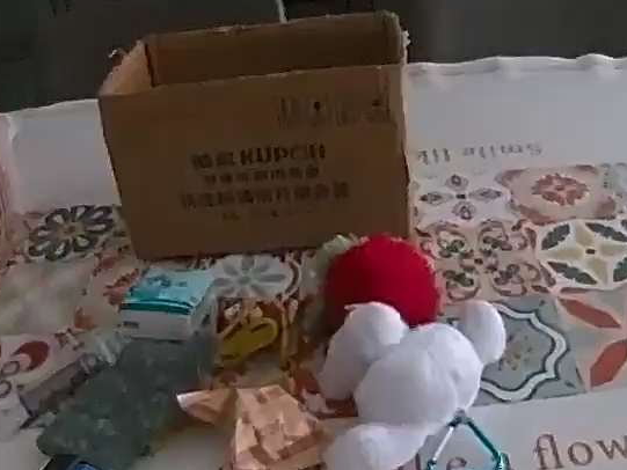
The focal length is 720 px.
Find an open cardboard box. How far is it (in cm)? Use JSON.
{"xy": [256, 149], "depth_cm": 52.5}
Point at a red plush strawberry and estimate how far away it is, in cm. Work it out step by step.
Location: (385, 279)
Edge pixels: (322, 283), (435, 278)
Size in pixels = √((435 − 322)² + (283 − 278)²) = 113 px
Actual size ≈ 7.5 cm
Distance = focal length × actual size ÷ size in pixels = 720 × 7.5 ÷ 113 = 47.8 cm
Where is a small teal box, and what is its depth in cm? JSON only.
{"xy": [162, 310], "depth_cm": 46.8}
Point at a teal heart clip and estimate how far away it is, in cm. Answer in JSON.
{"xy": [467, 455], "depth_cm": 40.6}
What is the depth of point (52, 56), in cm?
90.2
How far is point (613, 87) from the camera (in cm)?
84.5
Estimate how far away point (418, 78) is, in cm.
88.5
